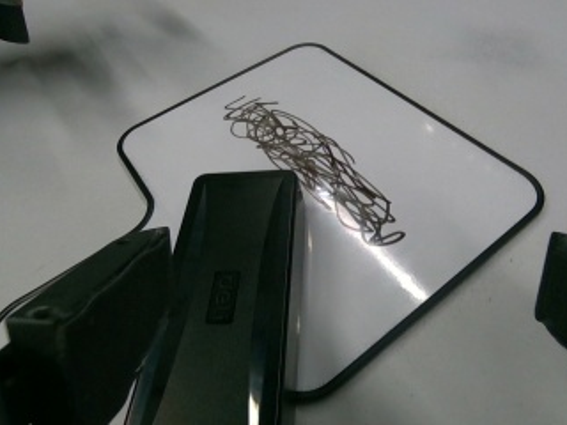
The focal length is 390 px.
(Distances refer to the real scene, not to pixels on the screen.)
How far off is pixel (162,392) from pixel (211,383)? about 16 millimetres
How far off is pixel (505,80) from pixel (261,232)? about 194 millimetres
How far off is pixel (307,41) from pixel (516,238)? about 214 millimetres
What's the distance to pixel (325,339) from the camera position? about 156 millimetres
